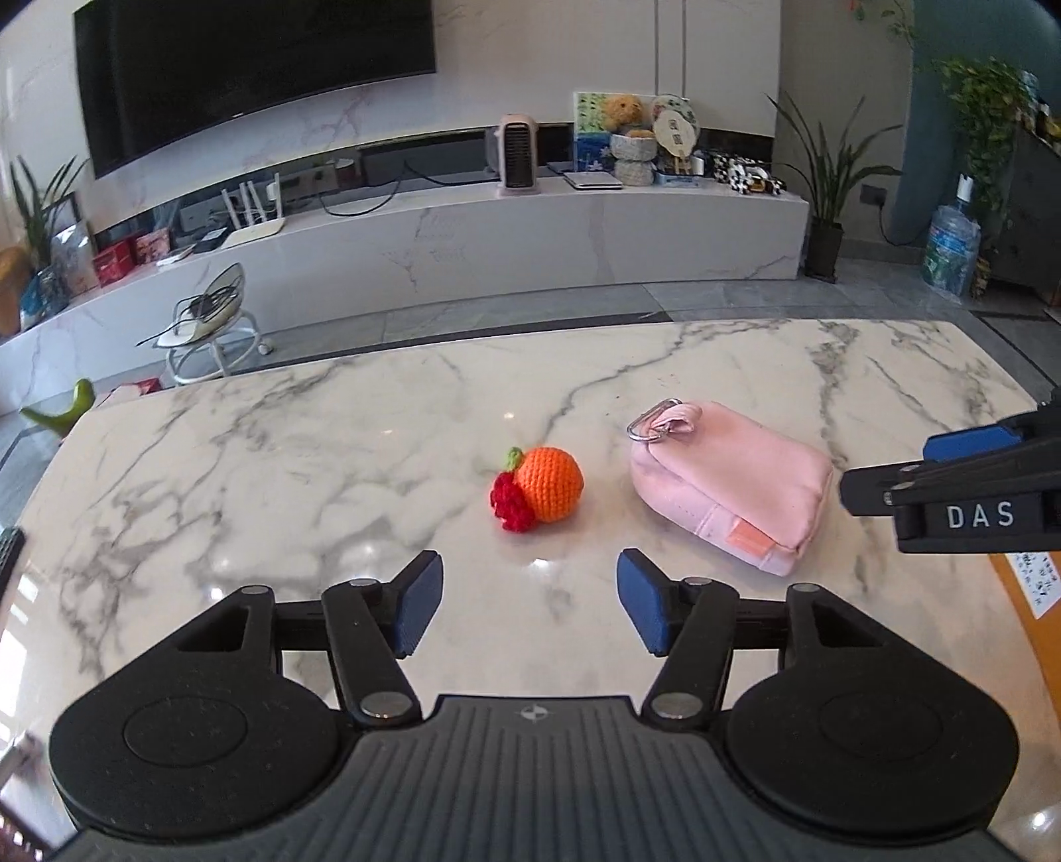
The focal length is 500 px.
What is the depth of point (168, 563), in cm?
27.1
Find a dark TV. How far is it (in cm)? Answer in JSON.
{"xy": [189, 88], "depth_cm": 91.7}
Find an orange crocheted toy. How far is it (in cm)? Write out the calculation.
Position in the image: (539, 486)
Edges: (490, 500), (578, 468)
Size in pixels = √((578 − 490)² + (500 − 468)²) = 94 px
Actual size ≈ 5.3 cm
Distance = focal length × actual size / size in pixels = 500 × 5.3 / 94 = 28.2 cm
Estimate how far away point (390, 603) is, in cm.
9.9
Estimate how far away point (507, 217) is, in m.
1.298
